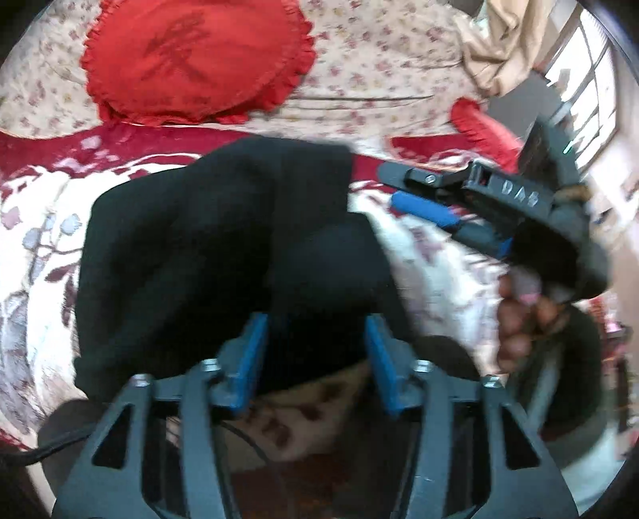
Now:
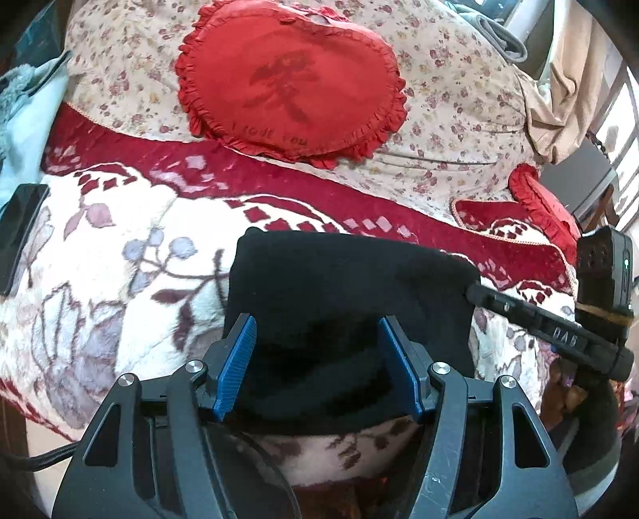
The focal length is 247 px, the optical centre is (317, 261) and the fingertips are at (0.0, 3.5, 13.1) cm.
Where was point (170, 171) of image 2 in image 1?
[67, 157]
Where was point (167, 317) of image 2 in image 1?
[57, 295]
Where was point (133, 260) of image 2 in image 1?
[31, 248]
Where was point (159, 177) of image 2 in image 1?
[57, 166]
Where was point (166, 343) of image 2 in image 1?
[57, 322]
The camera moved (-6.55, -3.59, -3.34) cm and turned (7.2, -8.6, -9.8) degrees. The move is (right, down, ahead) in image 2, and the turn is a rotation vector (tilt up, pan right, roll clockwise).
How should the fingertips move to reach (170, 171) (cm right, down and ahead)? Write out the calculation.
Match in image 1: (67, 157)
Lens distortion: too large to triangulate
Depth ~ 23.5 cm
Right of the camera ~ -16.9 cm
Down from the camera ~ -10.5 cm
From the fingertips = (right, down, depth) - fingertips = (-16.9, -10.5, 23.5) - (0.0, 3.5, 13.1) = (-16.9, -14.0, 10.4) cm
If I closed now, would that point be between the fingertips? no
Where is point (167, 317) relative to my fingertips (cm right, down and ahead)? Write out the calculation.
Match in image 1: (57, 295)
Lens distortion: too large to triangulate
Depth ~ 16.3 cm
Right of the camera ~ -11.6 cm
Down from the camera ~ 4.4 cm
From the fingertips = (right, down, depth) - fingertips = (-11.6, 4.4, 16.3) - (0.0, 3.5, 13.1) = (-11.6, 0.9, 3.2) cm
If I closed now, would that point be between the fingertips? no
